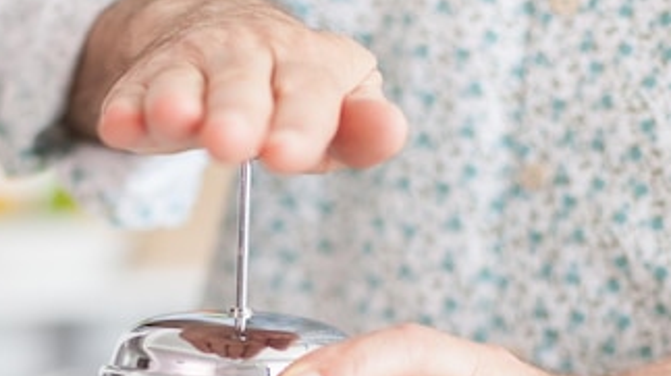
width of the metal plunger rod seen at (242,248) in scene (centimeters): 0.4
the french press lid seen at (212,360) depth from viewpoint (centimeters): 102.8
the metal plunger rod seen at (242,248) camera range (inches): 41.8
